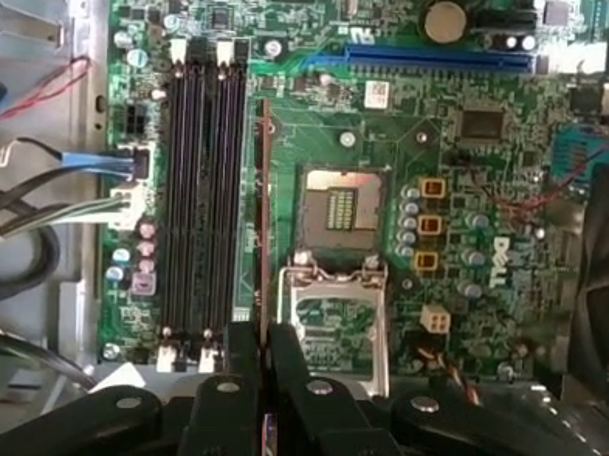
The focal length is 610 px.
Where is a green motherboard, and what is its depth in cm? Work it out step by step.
Location: (341, 107)
Opposite edges: (108, 113), (552, 147)
Apparent span = √((552 - 108)² + (147 - 113)²) = 445 px
Actual span ≈ 22.3 cm
Distance = focal length × actual span / apparent span = 610 × 22.3 / 445 = 30.6 cm
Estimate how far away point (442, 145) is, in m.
0.304
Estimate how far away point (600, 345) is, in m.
0.246
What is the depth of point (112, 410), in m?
0.103
